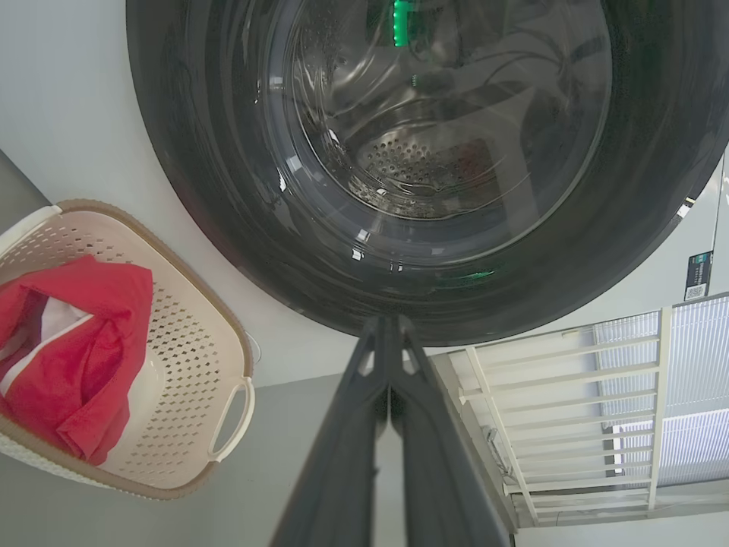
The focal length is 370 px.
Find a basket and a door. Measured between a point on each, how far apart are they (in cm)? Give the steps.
Basket: pixel (228, 334), depth: about 51.4 cm
Door: pixel (205, 190), depth: about 36.4 cm
Gap across the image: about 16.5 cm
Depth gap = 51.4 - 36.4 = 15.0 cm
Distance = sqrt(gap across the image^2 + depth gap^2) = sqrt(16.5^2 + 15.0^2) = 22.3 cm
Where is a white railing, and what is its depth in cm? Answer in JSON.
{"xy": [584, 395], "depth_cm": 194.8}
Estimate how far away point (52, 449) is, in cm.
28.7
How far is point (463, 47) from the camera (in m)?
0.334
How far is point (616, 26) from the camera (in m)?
0.273
